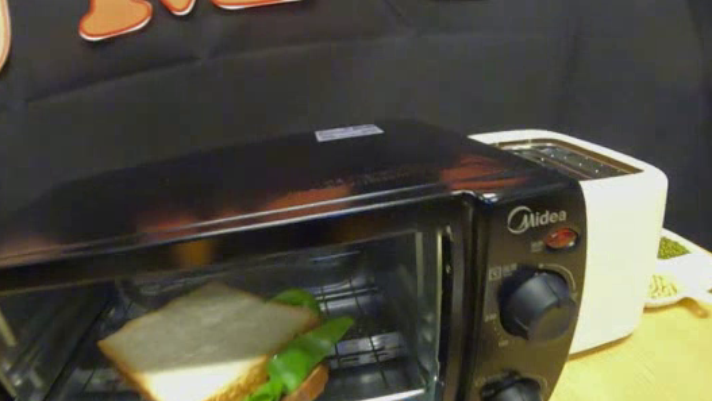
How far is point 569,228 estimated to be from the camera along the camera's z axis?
165mm

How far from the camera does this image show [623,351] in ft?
0.951

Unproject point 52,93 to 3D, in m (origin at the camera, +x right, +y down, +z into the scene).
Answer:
(-0.422, -0.190, 0.508)

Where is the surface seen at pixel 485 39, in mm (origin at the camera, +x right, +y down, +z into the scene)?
(199, -273, 599)

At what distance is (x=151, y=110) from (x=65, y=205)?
36.2 cm

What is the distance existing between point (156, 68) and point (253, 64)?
13.2 cm

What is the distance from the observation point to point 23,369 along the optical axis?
0.176m

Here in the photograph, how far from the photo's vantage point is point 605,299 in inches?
10.94

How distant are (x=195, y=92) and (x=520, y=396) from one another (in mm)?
542

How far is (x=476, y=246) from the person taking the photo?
0.162 meters

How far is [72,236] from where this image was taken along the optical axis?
6.49 inches

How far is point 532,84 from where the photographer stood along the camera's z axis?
63.2cm

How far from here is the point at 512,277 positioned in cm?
16.5

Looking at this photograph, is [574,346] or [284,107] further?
[284,107]

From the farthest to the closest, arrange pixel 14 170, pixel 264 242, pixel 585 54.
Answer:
1. pixel 585 54
2. pixel 14 170
3. pixel 264 242

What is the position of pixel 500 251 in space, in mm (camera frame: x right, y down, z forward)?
(55, 21, 160)

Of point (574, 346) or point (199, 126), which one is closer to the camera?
point (574, 346)

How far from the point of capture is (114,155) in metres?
0.553

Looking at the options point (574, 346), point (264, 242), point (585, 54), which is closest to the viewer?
point (264, 242)

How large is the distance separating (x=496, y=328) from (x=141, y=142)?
0.544 metres

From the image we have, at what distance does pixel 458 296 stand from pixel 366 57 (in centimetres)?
48.6

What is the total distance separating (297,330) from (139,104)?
1.577ft
